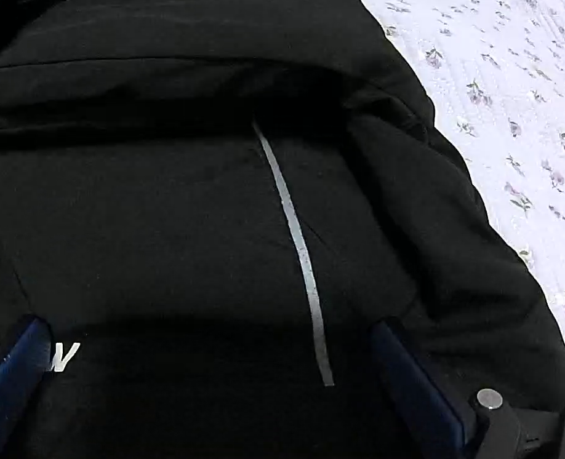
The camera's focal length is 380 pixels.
nearer the camera? the spot at [367, 331] or the spot at [491, 173]
Answer in a sentence.
In the comparison between the spot at [367, 331] and the spot at [491, 173], the closer to the camera is the spot at [367, 331].
What's the distance from my viewpoint to the black jacket at [122, 184]? Answer in a sentence. (Use "unknown" if it's out of view.)
As far as I can tell, the black jacket at [122, 184] is 4.5 inches from the camera.
